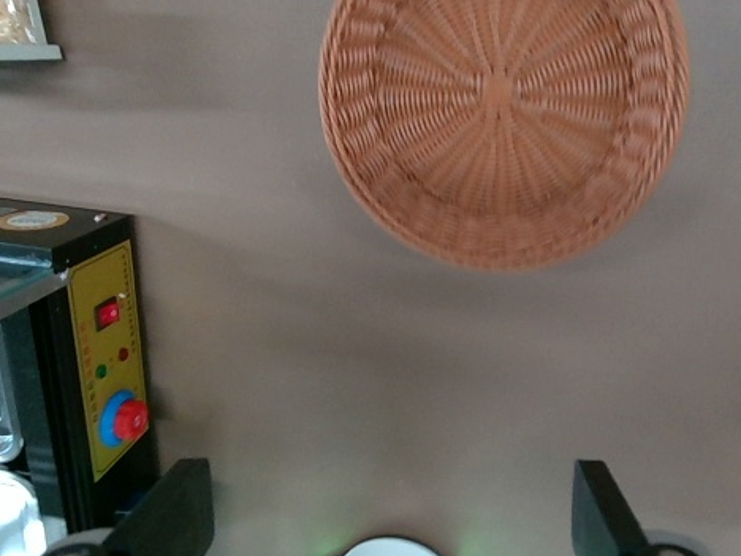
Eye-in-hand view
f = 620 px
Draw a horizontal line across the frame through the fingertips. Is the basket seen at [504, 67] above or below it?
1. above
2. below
1.
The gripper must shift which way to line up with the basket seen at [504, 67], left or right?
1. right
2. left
1.
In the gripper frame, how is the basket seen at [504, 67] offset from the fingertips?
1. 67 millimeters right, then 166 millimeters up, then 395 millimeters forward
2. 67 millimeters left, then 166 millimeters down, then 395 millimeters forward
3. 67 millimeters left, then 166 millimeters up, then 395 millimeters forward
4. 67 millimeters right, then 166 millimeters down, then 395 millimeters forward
1.
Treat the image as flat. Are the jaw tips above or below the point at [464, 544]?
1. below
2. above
2.
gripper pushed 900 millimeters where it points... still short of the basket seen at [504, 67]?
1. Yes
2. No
2.
